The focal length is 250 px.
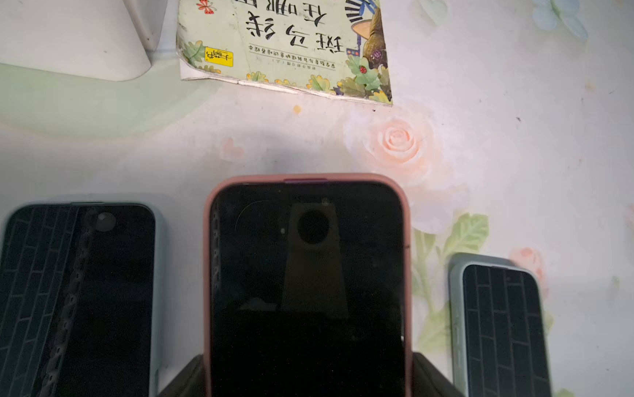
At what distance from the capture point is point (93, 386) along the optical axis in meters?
0.108

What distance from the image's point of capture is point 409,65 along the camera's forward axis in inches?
9.41

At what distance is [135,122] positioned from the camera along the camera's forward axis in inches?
6.20

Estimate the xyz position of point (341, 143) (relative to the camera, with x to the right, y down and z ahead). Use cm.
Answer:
(1.9, -3.9, 19.6)

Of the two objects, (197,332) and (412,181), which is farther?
(412,181)

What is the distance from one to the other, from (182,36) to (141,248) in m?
0.136

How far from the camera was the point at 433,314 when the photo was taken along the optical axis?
177 millimetres

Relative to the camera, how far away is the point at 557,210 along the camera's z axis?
24.1 cm

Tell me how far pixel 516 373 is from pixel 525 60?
0.970 ft

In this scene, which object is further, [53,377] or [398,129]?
[398,129]

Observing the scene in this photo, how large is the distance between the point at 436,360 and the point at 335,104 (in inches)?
7.59

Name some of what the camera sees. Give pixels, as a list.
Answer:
- pink-cased phone (306,273)

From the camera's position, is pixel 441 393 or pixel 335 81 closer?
pixel 441 393

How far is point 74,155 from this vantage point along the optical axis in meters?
0.143

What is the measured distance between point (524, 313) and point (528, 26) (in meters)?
0.304

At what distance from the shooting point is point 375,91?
0.217m

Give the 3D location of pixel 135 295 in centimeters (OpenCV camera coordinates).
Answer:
(-9.8, 4.9, 12.5)

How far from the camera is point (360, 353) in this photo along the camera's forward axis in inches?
3.05
